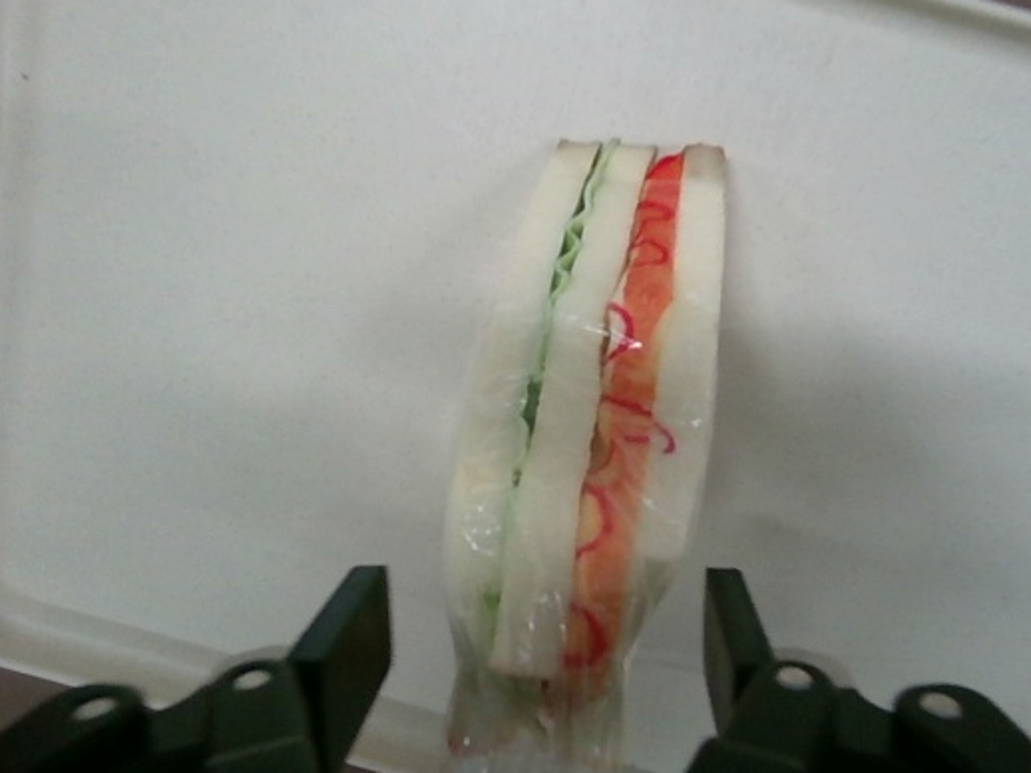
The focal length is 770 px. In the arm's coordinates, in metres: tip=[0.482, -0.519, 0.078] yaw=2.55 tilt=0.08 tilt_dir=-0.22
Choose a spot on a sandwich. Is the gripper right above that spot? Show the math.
Sandwich: at (594, 441)
Where the gripper would land: (551, 596)
Offset right in the image ≈ 0.009 m
Offset up in the image ≈ 0.034 m
Image right, in the arm's axes = (cos(yaw), sin(yaw)) = (cos(2.55), sin(2.55)) = (-0.830, 0.558)
Image up, in the arm's axes = (-sin(yaw), cos(yaw)) = (-0.558, -0.830)
Move = offset right × image right + offset up × image up = 0.009 × (-0.830, 0.558) + 0.034 × (-0.558, -0.830) = (-0.026, -0.023) m
New position = tip + move = (0.482, -0.519) + (-0.026, -0.023) = (0.456, -0.542) m
Distance to move = √((-0.026)² + (-0.023)²) = 0.035 m
Lined up (within 0.02 m)? 0.035 ≥ 0.02, so no
